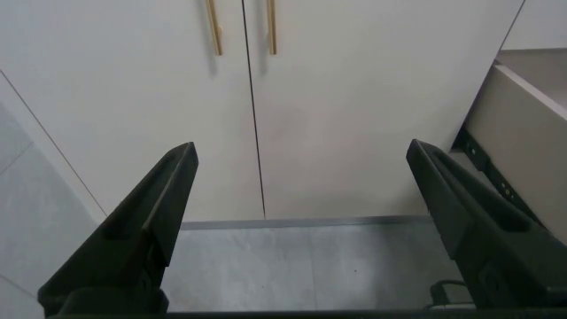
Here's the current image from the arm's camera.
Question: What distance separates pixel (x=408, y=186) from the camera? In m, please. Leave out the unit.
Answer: 0.696

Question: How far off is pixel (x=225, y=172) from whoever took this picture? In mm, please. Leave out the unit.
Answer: 642

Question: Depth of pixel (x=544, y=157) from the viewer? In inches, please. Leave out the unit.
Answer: 16.4

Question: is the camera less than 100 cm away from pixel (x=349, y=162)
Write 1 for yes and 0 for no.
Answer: 1

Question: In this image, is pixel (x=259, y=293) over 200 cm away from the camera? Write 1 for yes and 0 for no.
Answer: 0

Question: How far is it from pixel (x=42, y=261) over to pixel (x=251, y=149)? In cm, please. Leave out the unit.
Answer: 47.5

